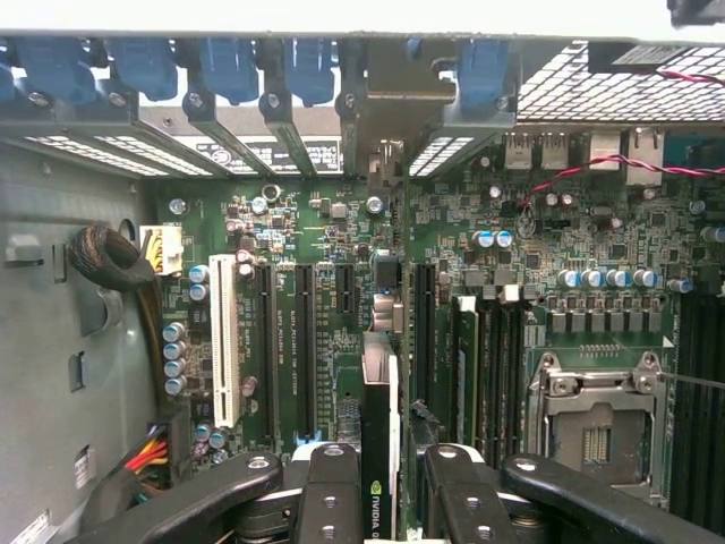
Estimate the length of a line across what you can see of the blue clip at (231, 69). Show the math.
Physical size ≈ 1.3 cm
Edge pixels: (202, 74), (255, 66)
Apparent size = √((255 − 202)² + (74 − 66)²) = 54 px
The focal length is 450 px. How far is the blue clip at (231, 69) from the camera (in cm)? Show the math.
Distance = focal length × physical size ÷ apparent size = 450 × 1.3 ÷ 54 = 10.8 cm
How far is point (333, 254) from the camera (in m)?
0.230
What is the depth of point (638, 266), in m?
0.235
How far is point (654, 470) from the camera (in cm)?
24.4
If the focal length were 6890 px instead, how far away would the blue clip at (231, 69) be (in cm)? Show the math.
Distance = focal length × physical size ÷ apparent size = 6890 × 1.3 ÷ 54 = 165.9 cm
